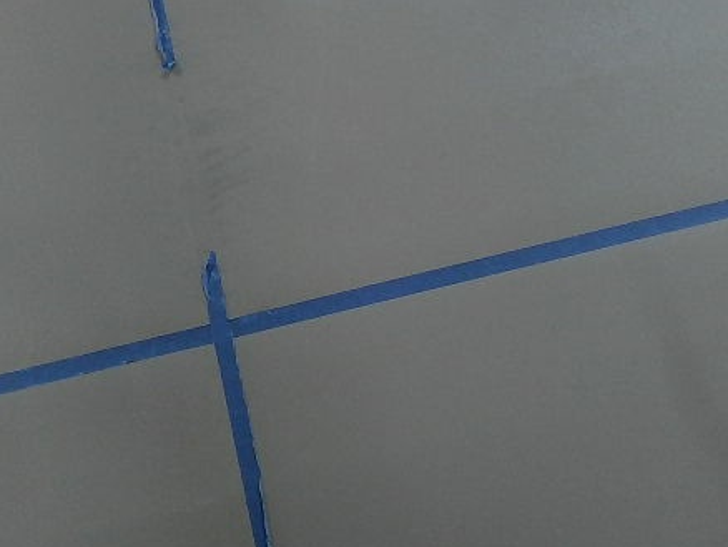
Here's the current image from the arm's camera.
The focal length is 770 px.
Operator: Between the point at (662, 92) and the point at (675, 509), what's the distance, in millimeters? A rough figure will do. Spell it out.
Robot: Two hundred twenty-four millimetres
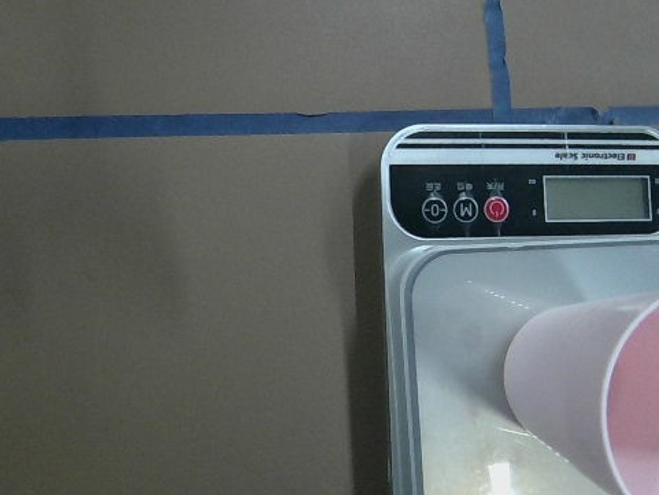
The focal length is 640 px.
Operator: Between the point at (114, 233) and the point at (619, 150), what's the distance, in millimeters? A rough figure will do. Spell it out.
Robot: Two hundred thirty-eight millimetres
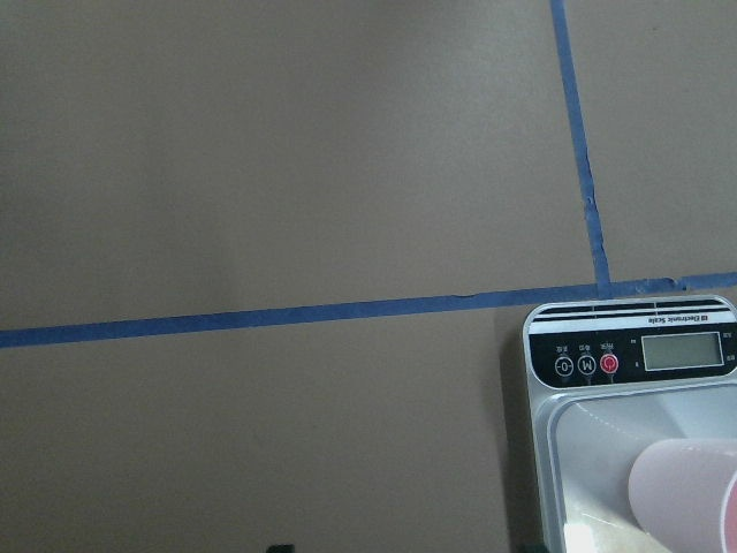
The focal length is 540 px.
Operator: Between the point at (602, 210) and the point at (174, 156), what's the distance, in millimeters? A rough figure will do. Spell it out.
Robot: Two hundred eighty-four millimetres
